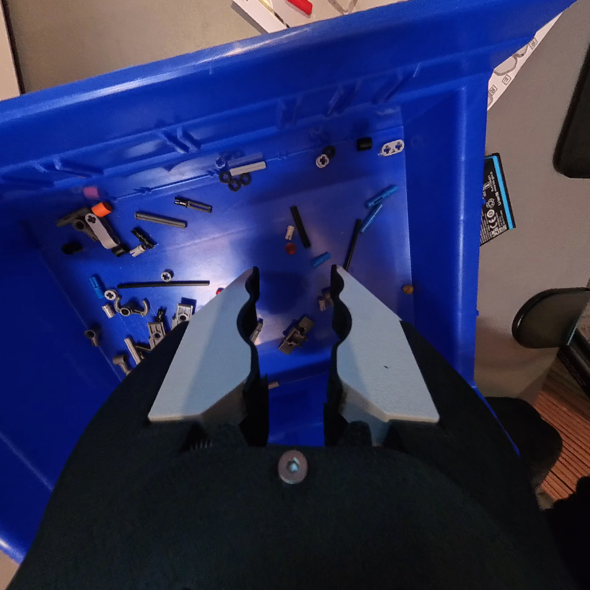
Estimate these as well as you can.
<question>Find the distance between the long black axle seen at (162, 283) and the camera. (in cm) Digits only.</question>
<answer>18.2</answer>
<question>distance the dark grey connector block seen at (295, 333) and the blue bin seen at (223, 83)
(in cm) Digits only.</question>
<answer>16.7</answer>
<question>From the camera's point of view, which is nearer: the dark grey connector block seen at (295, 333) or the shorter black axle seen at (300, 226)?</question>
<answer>shorter black axle</answer>
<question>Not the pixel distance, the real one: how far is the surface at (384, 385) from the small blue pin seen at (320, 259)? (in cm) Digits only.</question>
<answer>13.0</answer>
